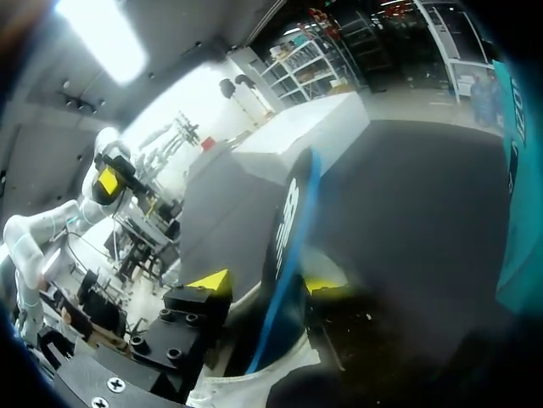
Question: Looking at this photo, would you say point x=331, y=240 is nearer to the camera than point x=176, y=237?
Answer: Yes.

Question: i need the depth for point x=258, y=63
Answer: 13.0 ft.

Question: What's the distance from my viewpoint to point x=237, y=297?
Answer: 0.9 ft.

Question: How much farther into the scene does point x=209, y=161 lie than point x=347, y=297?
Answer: 5.3 ft.

